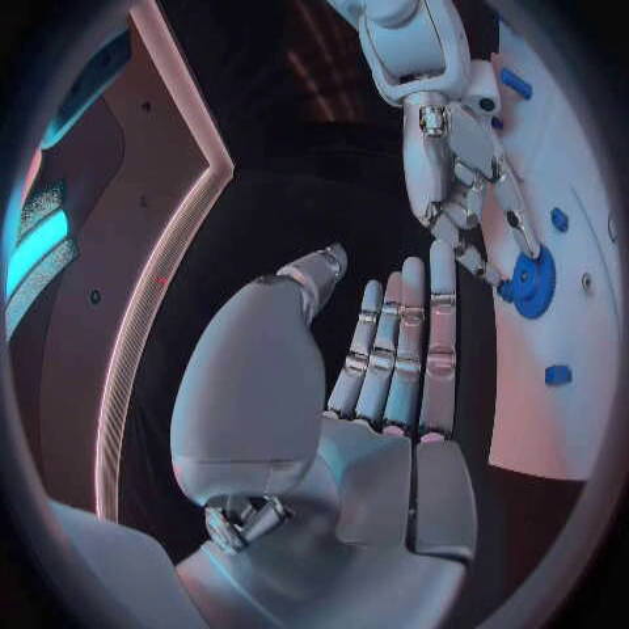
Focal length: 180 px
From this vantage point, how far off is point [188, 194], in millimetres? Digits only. 1056
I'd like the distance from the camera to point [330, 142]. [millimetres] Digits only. 974
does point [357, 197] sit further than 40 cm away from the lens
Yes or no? Yes
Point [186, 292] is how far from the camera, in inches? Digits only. 37.1
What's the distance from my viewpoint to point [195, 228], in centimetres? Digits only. 114.5
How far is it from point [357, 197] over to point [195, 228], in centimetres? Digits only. 120.5
